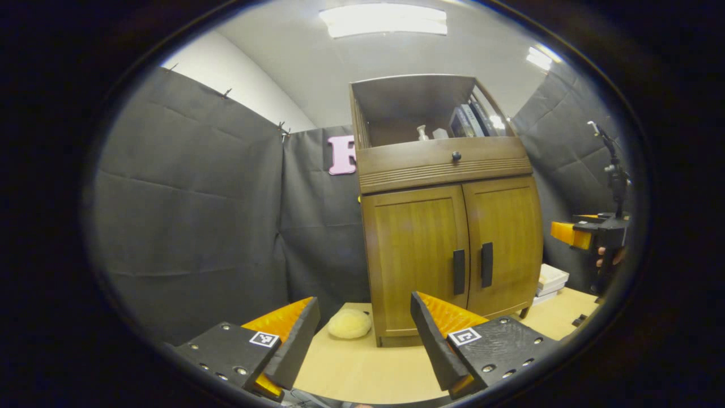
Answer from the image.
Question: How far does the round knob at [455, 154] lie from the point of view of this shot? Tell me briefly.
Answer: The round knob at [455, 154] sits about 41.8 cm away.

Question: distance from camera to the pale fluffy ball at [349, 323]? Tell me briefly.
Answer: Approximately 53.1 cm.

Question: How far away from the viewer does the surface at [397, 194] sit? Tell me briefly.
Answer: I'd say 45.4 cm.

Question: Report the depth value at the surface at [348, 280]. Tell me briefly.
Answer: Close to 115.4 cm.

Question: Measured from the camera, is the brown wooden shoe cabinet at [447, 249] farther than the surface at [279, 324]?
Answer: yep

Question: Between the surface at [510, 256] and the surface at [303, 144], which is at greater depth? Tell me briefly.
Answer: Farther: the surface at [303, 144]

